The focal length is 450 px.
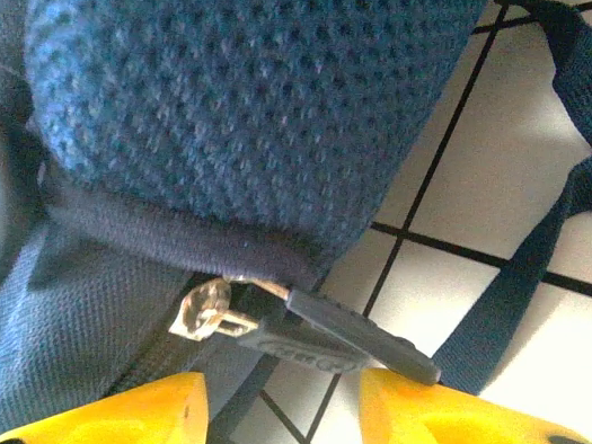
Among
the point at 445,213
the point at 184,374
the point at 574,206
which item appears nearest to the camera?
the point at 184,374

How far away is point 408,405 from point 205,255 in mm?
42

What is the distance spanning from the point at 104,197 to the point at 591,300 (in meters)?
0.131

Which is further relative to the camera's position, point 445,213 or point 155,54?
point 445,213

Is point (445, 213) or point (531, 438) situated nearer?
point (531, 438)

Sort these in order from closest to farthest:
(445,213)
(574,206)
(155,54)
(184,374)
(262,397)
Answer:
(155,54) < (184,374) < (574,206) < (445,213) < (262,397)

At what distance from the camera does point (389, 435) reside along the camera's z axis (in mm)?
71

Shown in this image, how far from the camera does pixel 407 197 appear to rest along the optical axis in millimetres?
199

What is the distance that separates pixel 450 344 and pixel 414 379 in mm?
83

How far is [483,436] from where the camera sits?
0.071 metres

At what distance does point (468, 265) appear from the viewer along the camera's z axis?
0.163m

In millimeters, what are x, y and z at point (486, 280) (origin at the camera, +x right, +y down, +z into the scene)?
(65, 20, 156)

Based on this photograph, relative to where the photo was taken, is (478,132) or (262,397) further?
(262,397)

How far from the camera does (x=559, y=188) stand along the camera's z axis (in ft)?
0.489

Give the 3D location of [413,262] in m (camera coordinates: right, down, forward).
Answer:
(0.047, 0.016, 0.183)

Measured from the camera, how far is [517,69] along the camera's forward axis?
18.1 cm

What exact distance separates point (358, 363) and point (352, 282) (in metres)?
0.113

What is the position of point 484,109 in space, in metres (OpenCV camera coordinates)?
(0.077, -0.046, 0.186)

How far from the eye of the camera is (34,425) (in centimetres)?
6.6

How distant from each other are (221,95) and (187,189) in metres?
0.016

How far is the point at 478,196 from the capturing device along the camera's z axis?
0.564 feet

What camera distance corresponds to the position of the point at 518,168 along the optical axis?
0.536ft

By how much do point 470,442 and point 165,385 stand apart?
0.176 feet
